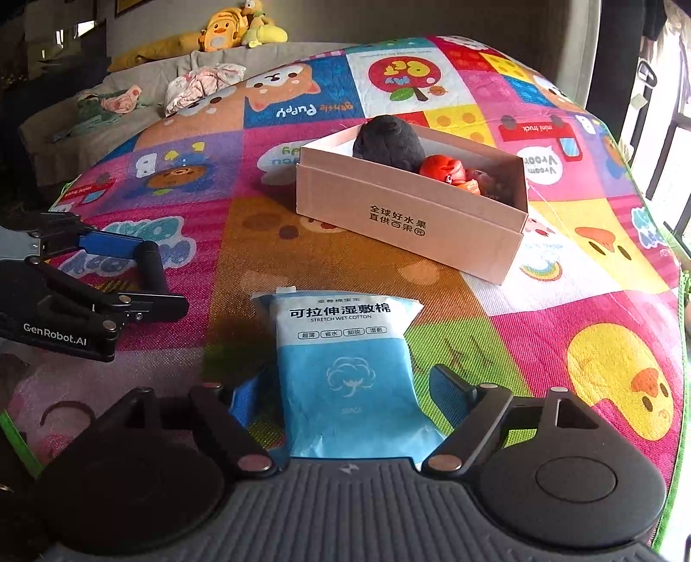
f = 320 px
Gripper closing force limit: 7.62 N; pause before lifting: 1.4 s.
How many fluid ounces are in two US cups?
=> 16 fluid ounces
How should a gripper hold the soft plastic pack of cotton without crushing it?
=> Gently, by its sides
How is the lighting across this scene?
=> It is uneven, with bright light coming from the right and a darker background on the left.
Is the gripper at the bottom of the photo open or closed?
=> Open
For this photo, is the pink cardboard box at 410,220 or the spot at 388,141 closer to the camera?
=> the pink cardboard box
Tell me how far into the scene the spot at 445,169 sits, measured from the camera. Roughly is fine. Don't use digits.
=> twenty-nine centimetres
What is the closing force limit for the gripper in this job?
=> The closing force limit is 7.62 N.
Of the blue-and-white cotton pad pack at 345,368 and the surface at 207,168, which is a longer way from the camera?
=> the surface at 207,168
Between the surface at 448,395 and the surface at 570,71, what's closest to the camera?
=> the surface at 448,395
